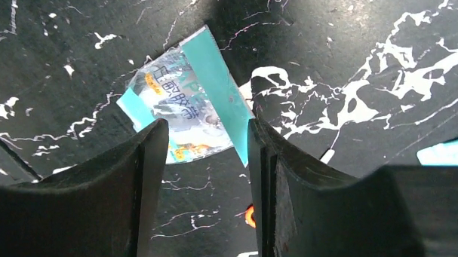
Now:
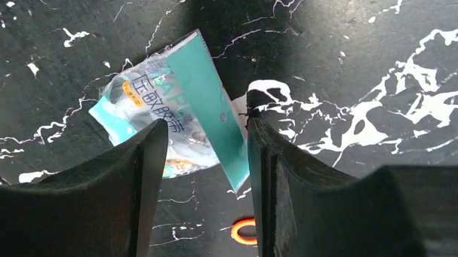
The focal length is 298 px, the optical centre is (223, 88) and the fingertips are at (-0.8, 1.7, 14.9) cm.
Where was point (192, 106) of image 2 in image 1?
[205, 92]
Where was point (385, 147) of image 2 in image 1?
[377, 123]
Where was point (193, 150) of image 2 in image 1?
[207, 133]
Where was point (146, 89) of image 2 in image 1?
[165, 78]
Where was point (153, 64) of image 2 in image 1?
[170, 57]
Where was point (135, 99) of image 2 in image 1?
[156, 88]
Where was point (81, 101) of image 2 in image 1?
[108, 96]
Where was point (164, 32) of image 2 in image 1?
[178, 30]
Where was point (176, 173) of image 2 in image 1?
[193, 158]
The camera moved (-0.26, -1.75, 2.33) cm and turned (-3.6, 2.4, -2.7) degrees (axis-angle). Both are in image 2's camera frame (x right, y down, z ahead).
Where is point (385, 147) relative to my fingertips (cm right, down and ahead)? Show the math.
In image 1: (377, 123)
Lens distortion: small
With the camera's turn undone = (377, 123) rotated by (3.6, -2.4, 2.7) degrees = (359, 110)
Shift in y = 110 - 147 = -37 px
Pixels from centre = 110 - 88 = 22 px
Depth = (focal length * move down - pixels from centre * move ahead) / shift = (298 * (-1.75) - 22 * 2.33) / (-37) = (-521.5 - 51.26) / (-37) = -572.76 / (-37) = 15.5 cm
Right of the camera = (x - centre x) * depth / focal length = (385 - 223) * 15.5 / 298 = 8.4 cm
Down from the camera = (y - centre y) * depth / focal length = (147 - 88) * 15.5 / 298 = 3.1 cm
From the fingertips = (right, down, depth) - fingertips = (8.4, 3.1, 15.5) - (-0.8, 1.7, 14.9) = (9.2, 1.4, 0.6) cm
Between the fingers? no
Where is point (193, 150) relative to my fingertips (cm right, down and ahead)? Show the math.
In image 1: (207, 133)
Lens distortion: small
With the camera's turn undone = (207, 133) rotated by (3.6, -2.4, 2.7) degrees = (193, 113)
Shift in y = 113 - 150 = -37 px
Pixels from centre = 113 - 88 = 25 px
Depth = (focal length * move down - pixels from centre * move ahead) / shift = (298 * (-1.75) - 25 * 2.33) / (-37) = (-521.5 - 58.25) / (-37) = -579.75 / (-37) = 15.7 cm
Right of the camera = (x - centre x) * depth / focal length = (193 - 223) * 15.7 / 298 = -1.6 cm
Down from the camera = (y - centre y) * depth / focal length = (150 - 88) * 15.7 / 298 = 3.3 cm
From the fingertips = (right, down, depth) - fingertips = (-1.6, 3.3, 15.7) - (-0.8, 1.7, 14.9) = (-0.8, 1.6, 0.8) cm
Between the fingers? maybe
